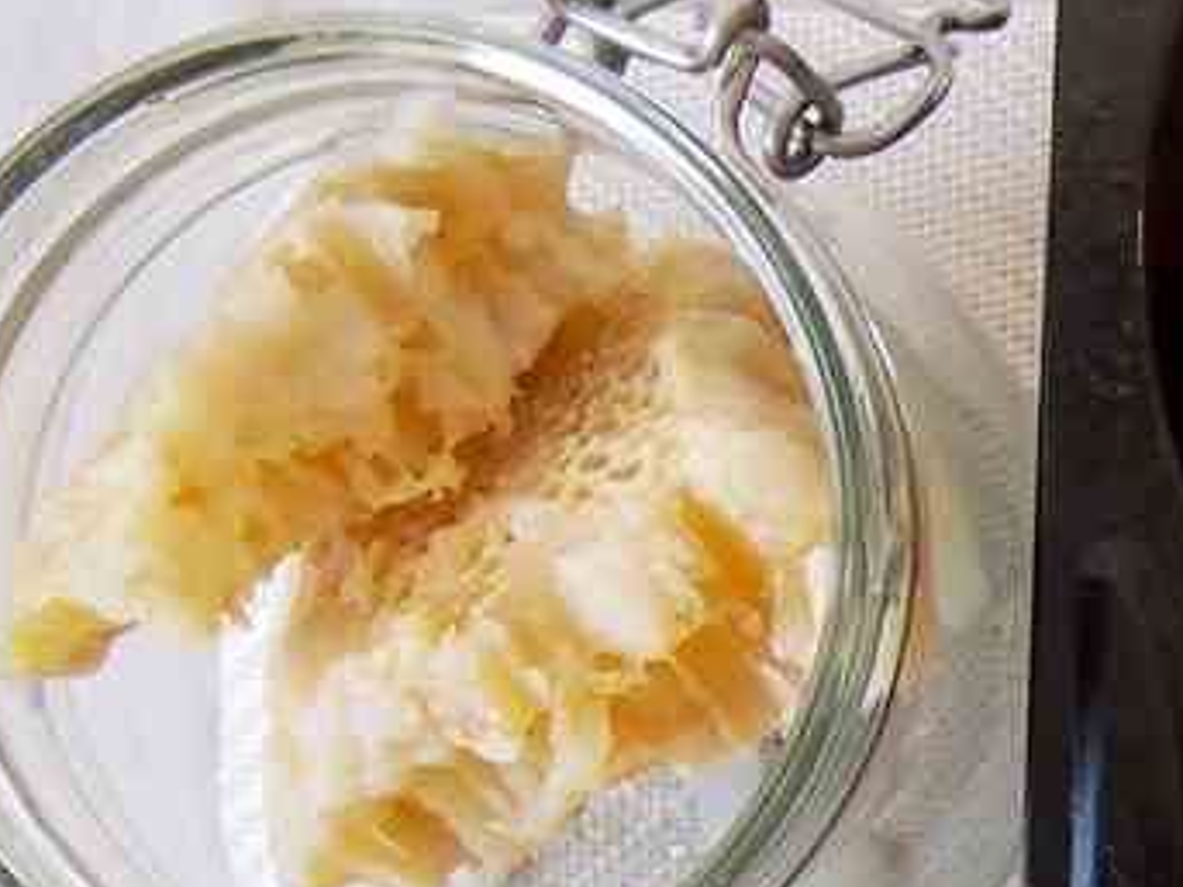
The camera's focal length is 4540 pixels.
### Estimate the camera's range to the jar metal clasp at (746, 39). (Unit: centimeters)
about 45.5 cm

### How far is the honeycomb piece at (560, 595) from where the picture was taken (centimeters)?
about 43.9 cm

